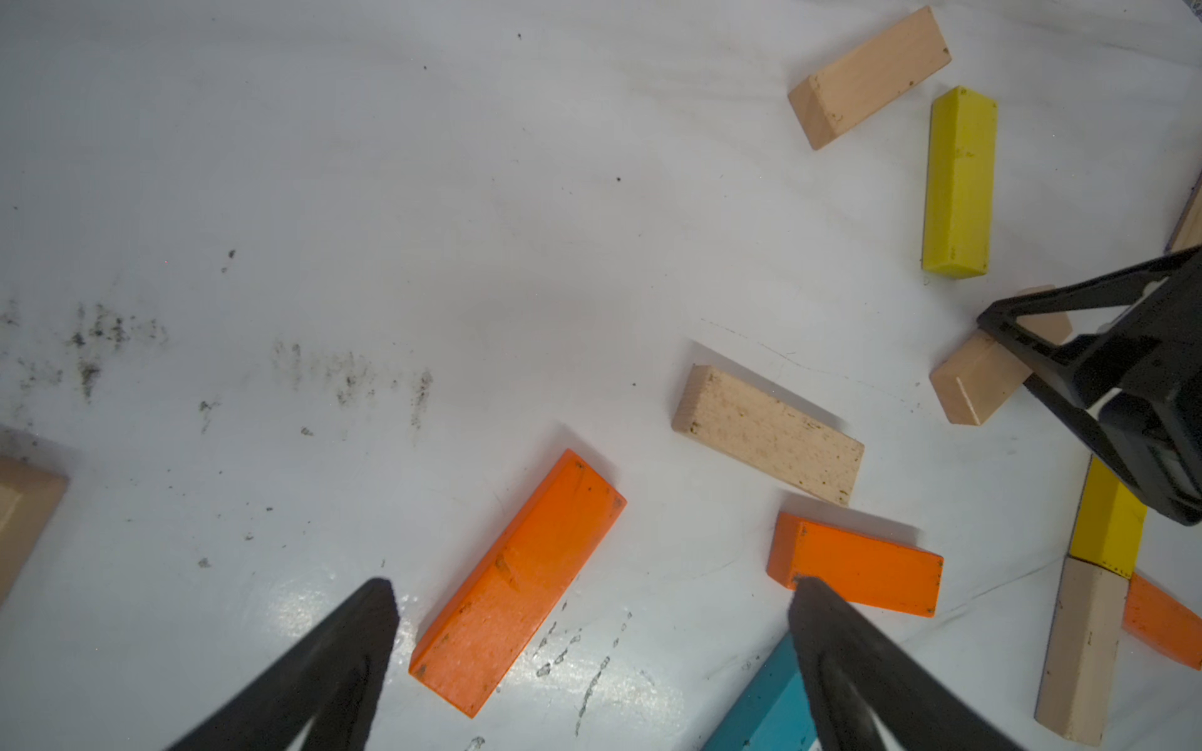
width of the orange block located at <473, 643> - 31 mm.
